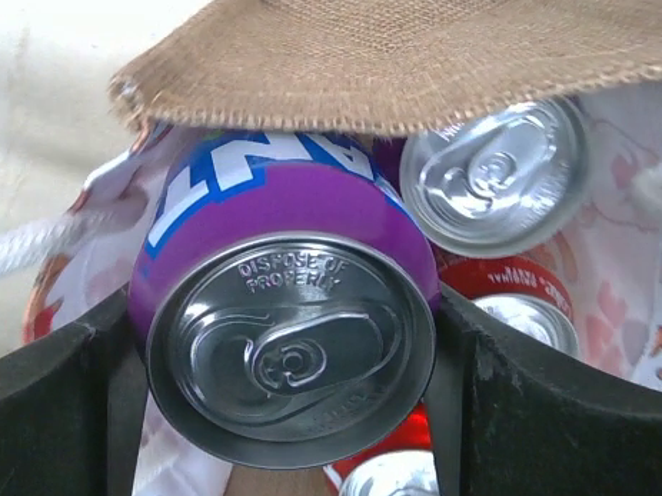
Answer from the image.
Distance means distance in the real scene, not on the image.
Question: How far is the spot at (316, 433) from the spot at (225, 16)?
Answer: 141mm

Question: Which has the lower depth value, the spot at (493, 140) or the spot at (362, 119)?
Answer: the spot at (362, 119)

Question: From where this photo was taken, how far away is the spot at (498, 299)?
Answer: 180mm

